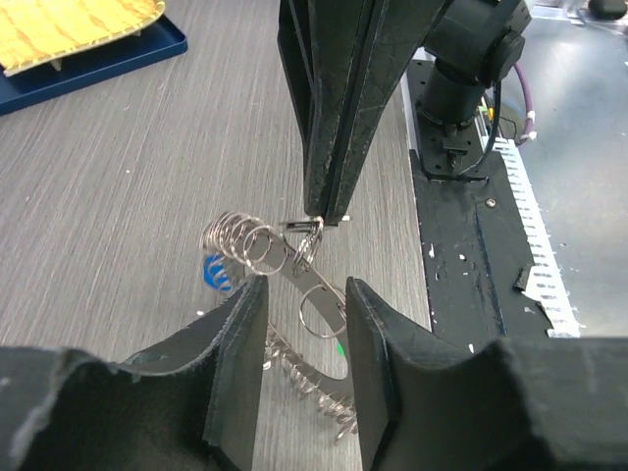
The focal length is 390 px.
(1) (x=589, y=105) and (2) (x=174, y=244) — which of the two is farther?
(1) (x=589, y=105)

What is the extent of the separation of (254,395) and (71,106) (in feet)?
1.451

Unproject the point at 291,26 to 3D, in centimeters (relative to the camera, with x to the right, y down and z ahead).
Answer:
(-0.9, -8.1, 14.6)

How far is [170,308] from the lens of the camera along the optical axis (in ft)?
1.010

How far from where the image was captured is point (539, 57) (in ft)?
1.769

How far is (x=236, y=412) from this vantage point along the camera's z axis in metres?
0.085

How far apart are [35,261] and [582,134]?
1.936ft

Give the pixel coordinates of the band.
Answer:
[324,294]

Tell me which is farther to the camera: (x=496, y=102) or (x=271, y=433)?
(x=496, y=102)

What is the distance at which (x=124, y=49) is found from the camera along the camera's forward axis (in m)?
0.474

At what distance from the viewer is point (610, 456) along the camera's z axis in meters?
0.029

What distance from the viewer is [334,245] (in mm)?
351

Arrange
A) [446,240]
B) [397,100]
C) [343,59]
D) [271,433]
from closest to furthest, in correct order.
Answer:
1. [343,59]
2. [271,433]
3. [446,240]
4. [397,100]

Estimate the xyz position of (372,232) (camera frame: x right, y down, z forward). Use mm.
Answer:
(54, -5, 362)

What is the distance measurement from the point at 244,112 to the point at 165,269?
20.8 centimetres

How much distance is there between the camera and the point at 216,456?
0.075 m

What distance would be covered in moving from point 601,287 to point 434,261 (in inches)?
6.09

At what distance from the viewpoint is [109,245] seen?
0.334 meters
